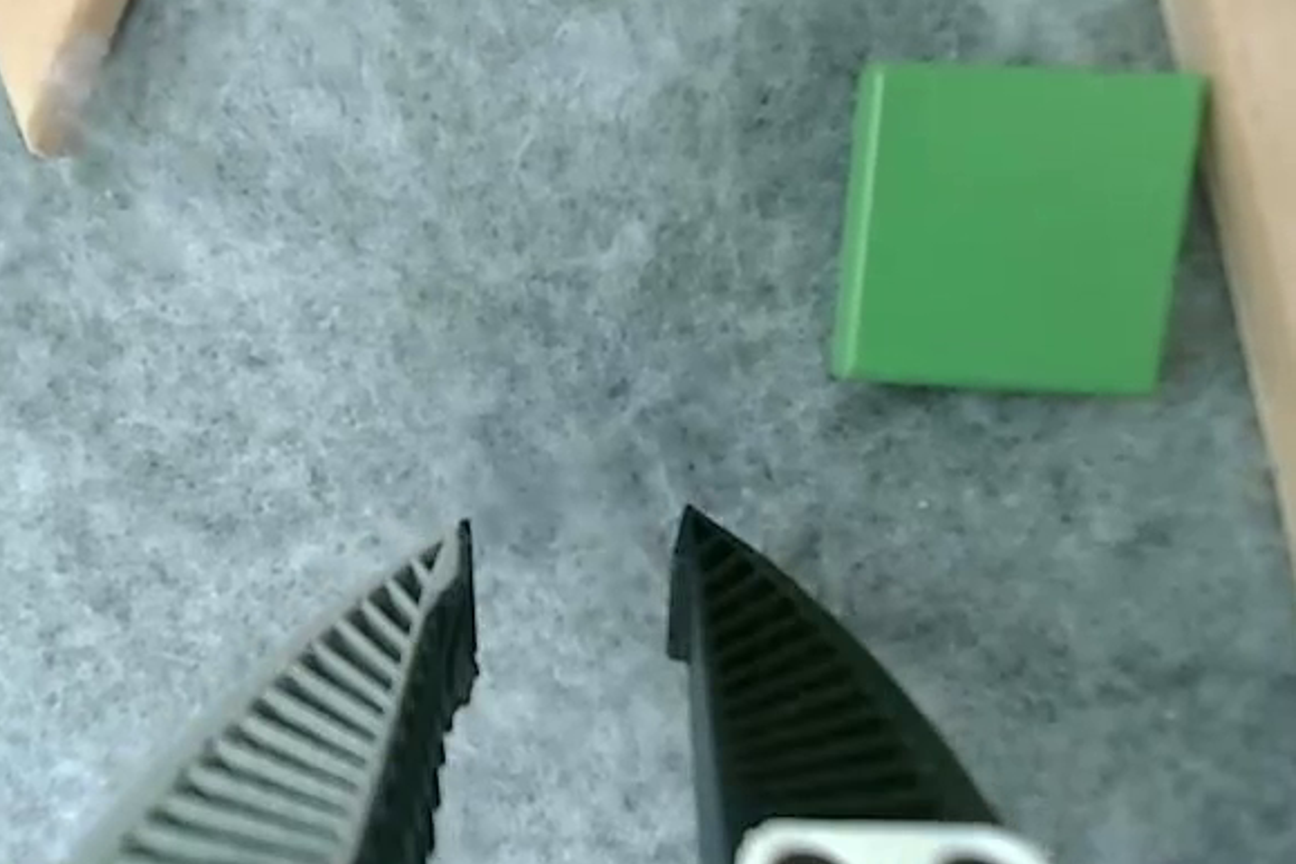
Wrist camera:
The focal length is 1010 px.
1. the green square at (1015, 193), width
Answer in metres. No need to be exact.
Roughly 0.04m.
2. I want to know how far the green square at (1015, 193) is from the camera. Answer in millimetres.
Roughly 112mm.
